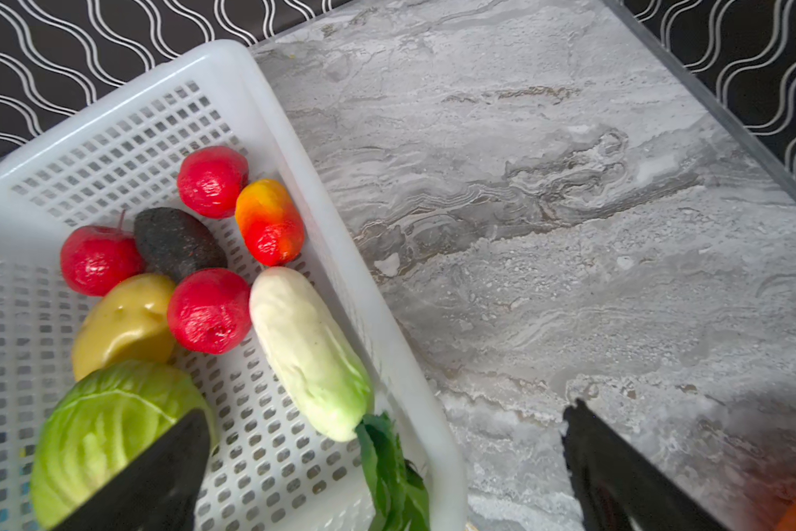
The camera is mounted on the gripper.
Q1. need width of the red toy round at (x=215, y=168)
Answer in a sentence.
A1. The physical width of the red toy round at (x=215, y=168) comes out to 2.0 inches.

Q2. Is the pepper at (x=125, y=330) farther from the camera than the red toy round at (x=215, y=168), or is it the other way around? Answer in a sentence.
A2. Comparing how far the pepper at (x=125, y=330) and the red toy round at (x=215, y=168) are from the camera, the farther is the red toy round.

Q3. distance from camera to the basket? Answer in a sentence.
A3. The basket appears at a camera distance of 9.6 inches.

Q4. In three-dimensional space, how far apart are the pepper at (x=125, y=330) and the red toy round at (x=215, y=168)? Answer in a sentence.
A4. The actual distance between the pepper at (x=125, y=330) and the red toy round at (x=215, y=168) is close to 5.1 inches.

